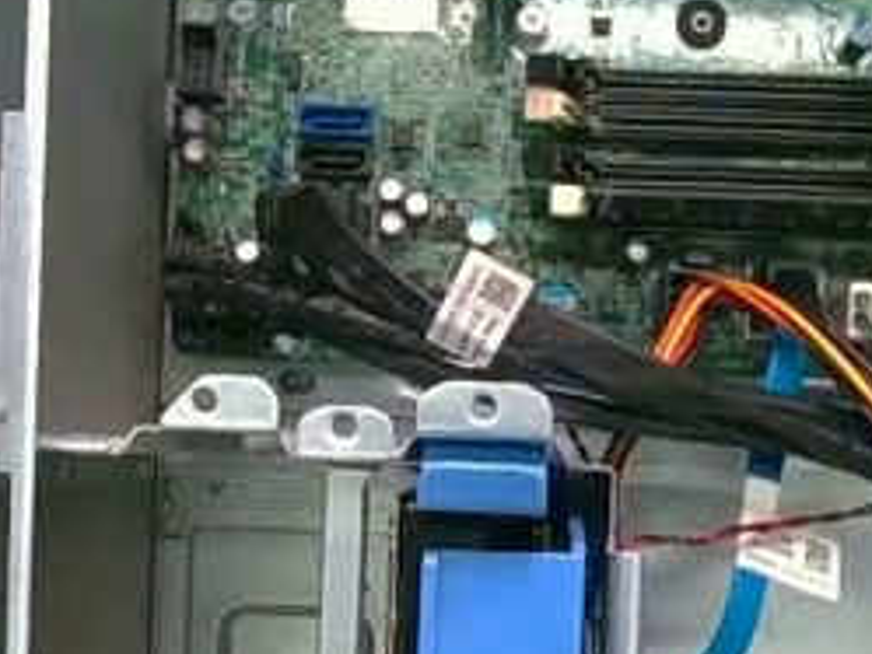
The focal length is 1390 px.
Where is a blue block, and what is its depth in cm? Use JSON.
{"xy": [499, 610], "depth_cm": 18.1}
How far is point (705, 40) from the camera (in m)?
0.32
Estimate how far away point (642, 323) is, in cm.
31.6
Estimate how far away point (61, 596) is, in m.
0.26
